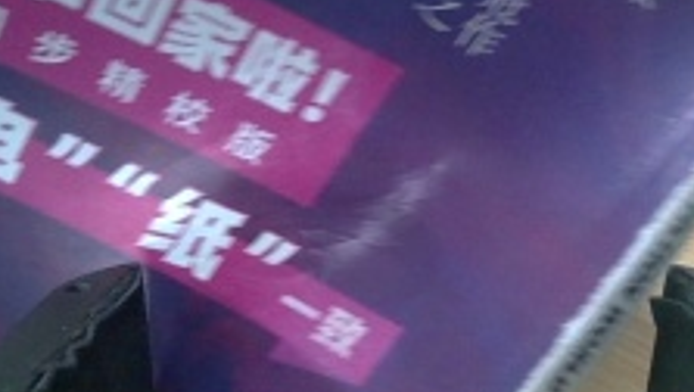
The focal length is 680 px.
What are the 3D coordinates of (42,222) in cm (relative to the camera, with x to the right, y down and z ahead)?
(-5.2, 0.5, 11.4)

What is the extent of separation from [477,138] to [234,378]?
0.05m

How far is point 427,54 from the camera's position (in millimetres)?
113

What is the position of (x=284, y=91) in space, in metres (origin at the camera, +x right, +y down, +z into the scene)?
(-0.010, -0.017, 0.114)

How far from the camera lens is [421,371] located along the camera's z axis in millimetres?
104

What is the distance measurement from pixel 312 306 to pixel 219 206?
23 mm

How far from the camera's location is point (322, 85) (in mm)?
114

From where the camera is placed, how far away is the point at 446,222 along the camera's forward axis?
10.9 cm

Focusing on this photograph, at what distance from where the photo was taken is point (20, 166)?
0.375 feet

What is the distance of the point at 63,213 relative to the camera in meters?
0.11

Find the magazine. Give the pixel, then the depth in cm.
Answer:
(197, 126), 11.5 cm

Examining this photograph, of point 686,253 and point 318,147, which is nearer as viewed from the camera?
point 318,147

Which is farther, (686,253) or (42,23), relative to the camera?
(686,253)

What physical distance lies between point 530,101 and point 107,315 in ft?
0.24

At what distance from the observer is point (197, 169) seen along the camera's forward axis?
11.5 cm

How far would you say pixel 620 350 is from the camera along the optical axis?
13.9cm

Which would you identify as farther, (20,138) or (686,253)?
(686,253)

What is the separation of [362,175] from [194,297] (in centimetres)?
3.4
